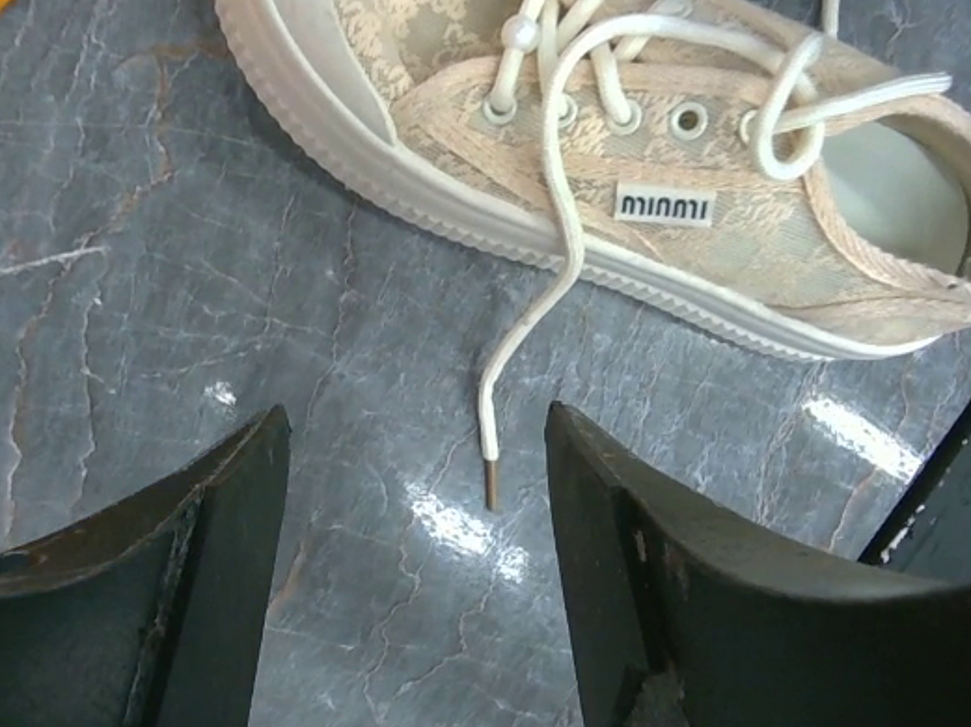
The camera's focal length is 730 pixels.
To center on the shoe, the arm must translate right.
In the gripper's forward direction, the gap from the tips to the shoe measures nine centimetres.
